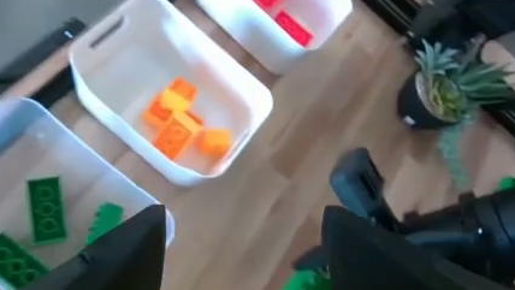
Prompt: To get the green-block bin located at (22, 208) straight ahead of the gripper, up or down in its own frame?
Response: down

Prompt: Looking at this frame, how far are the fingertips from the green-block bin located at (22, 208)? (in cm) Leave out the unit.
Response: 35.3

